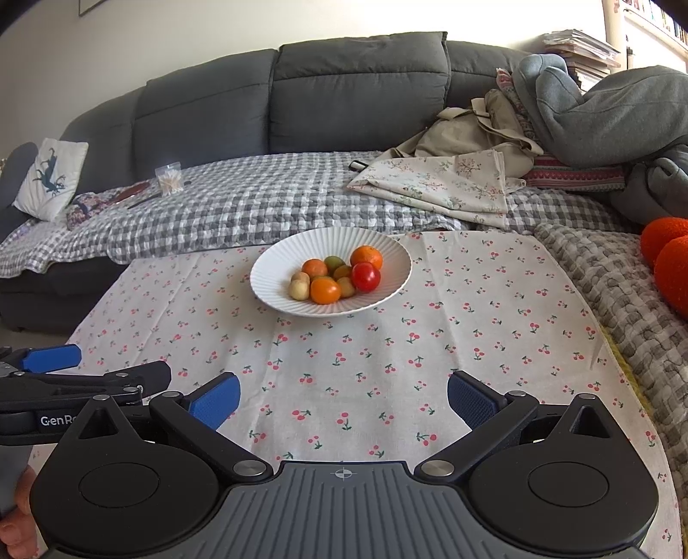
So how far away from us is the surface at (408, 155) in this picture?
794 mm
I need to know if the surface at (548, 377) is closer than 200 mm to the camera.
no
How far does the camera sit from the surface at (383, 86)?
835 mm
